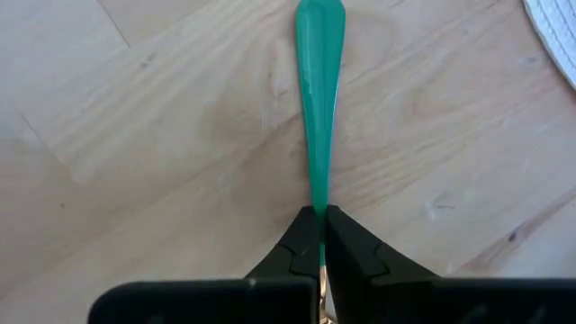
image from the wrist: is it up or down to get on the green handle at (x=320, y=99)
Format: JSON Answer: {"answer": "up"}
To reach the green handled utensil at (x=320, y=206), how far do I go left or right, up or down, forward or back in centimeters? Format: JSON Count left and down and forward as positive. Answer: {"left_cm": 0.0, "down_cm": -0.8, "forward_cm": -0.7}
